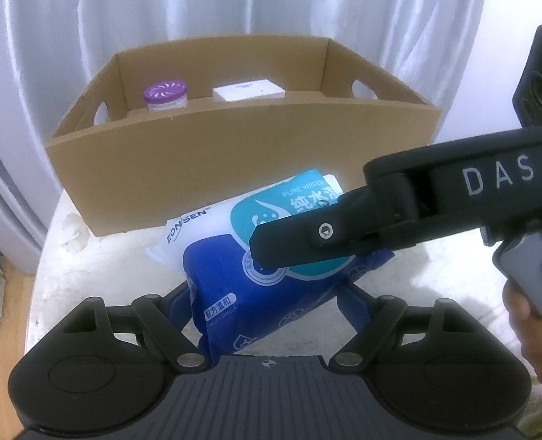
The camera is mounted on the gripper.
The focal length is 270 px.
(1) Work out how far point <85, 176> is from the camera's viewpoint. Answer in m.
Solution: Its depth is about 0.199 m.
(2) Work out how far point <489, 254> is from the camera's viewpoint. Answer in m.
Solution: Its depth is about 0.317 m.
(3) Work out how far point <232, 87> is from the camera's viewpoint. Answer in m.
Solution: Its depth is about 0.390 m.
